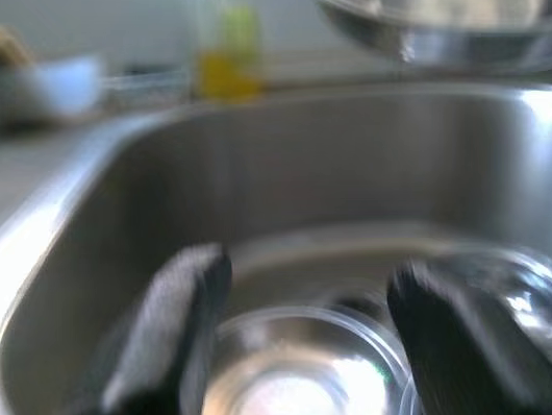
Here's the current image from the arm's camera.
Which sits in front relative to the camera, the spot at (429, 302) or the bowl located at (302, 388)?
the spot at (429, 302)
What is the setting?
The gripper is inside a stainless steel kitchen sink.
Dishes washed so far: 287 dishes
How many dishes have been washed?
287 dishes
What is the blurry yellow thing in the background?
Probably a bottle of yellow liquid
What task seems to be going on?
Handling metal bowls, perhaps for dishwashing
What's the depth of the spot at (98, 120) in this frame? Report lengths in centimeters.
approx. 42.3 cm
Say the depth of the spot at (360, 266). Report lengths in centimeters.
approx. 51.5 cm
